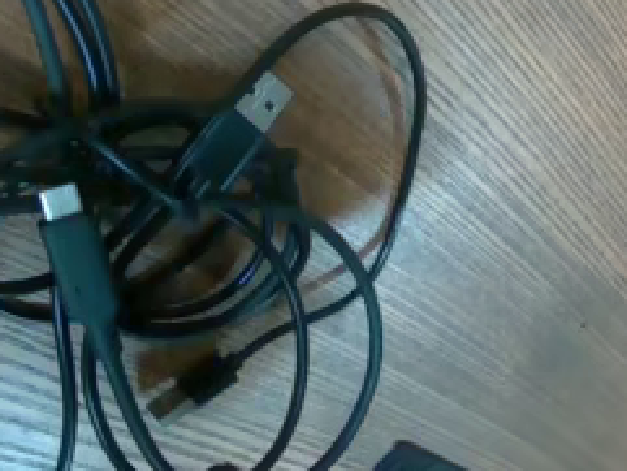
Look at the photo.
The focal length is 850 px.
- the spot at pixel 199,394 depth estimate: 10.7 in.
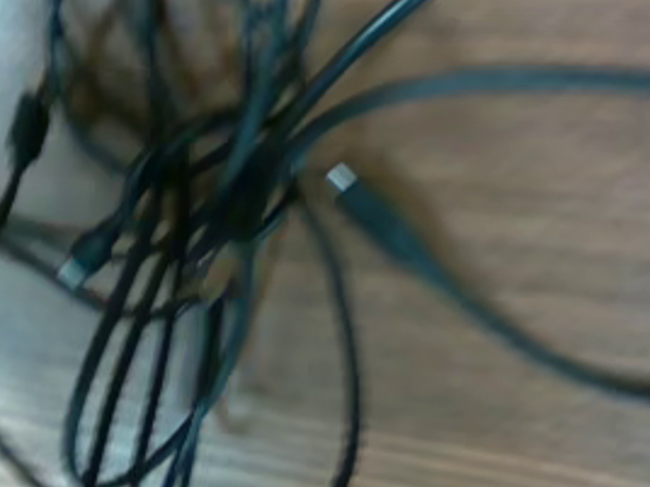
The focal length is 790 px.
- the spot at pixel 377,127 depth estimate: 8.6 in.
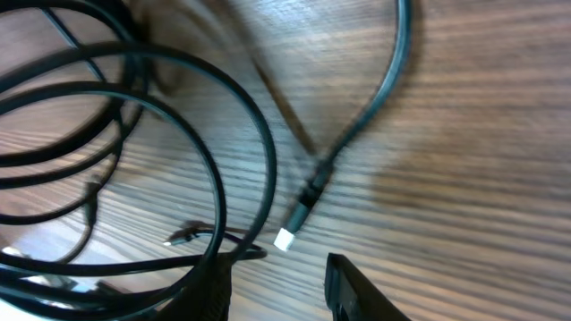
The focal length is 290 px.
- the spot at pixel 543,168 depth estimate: 2.9 in.
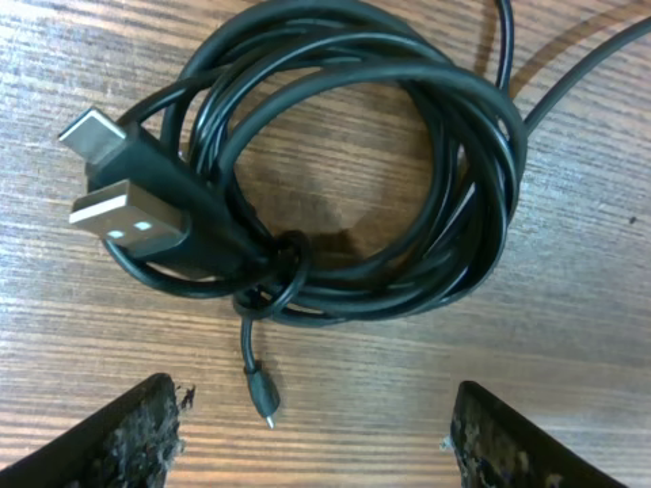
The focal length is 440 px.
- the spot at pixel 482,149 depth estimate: 4.4 in.
